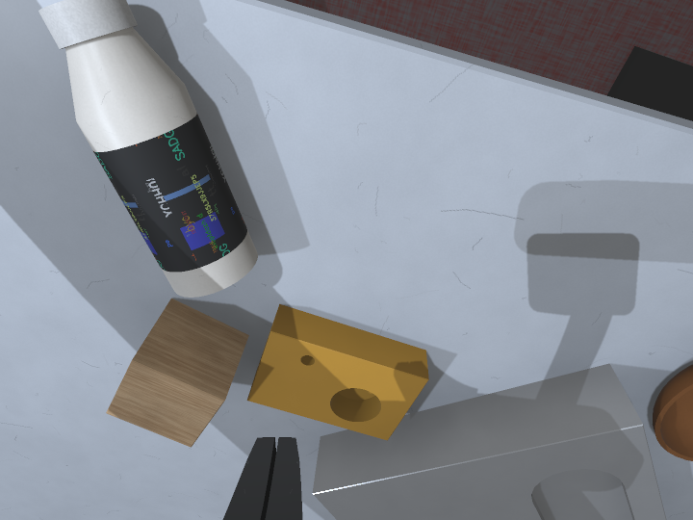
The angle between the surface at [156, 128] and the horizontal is 41 deg.
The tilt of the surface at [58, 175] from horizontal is 0 deg.
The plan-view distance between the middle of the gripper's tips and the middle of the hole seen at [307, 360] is 8.4 cm.
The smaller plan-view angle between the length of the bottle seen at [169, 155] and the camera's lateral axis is 75 deg.
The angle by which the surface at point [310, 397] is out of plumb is 90 deg.
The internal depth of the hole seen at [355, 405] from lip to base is 1.7 cm.
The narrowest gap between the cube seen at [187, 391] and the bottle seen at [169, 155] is 3.8 cm.
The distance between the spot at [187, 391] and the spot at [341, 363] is 8.5 cm.
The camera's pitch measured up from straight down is 34 deg.
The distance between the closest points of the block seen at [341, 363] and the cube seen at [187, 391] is 1.2 cm.
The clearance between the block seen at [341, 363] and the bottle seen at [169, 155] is 4.5 cm.
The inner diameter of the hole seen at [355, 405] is 3.2 cm.
